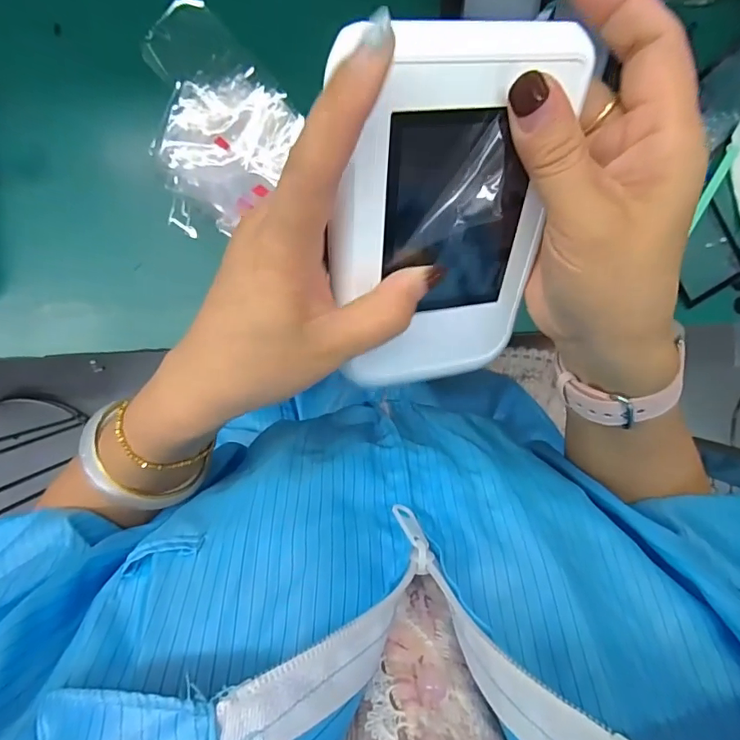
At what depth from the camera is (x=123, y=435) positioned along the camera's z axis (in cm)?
23.5

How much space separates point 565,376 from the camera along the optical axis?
24.3 cm

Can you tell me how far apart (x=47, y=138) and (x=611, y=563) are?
17.94 inches

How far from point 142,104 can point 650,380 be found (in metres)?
0.406

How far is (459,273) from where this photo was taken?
0.215m

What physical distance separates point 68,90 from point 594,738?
47.6 centimetres

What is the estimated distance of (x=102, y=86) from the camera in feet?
1.219

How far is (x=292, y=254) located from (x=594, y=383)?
156 mm

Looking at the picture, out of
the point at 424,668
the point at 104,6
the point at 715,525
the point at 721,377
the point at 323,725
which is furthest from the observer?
the point at 721,377

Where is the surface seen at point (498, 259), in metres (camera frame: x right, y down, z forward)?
(0.057, -0.048, 0.212)

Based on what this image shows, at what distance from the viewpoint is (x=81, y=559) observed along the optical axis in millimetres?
221

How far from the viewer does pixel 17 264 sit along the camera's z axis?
14.58 inches

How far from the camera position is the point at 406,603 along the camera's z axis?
0.188 m

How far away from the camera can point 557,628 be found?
17.5cm

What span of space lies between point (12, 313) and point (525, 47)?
387mm

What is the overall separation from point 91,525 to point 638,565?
0.261 meters

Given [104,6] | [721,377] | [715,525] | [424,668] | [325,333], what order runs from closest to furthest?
1. [424,668]
2. [325,333]
3. [715,525]
4. [104,6]
5. [721,377]

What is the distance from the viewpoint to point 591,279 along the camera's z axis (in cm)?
17.3

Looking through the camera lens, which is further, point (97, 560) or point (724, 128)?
point (724, 128)

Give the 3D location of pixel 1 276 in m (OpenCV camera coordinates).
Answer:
(-0.274, -0.069, 0.367)

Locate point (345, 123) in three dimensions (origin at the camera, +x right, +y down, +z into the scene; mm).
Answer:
(-7, -70, 139)

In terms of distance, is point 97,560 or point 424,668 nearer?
point 424,668

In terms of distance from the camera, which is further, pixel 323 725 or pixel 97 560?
pixel 97 560
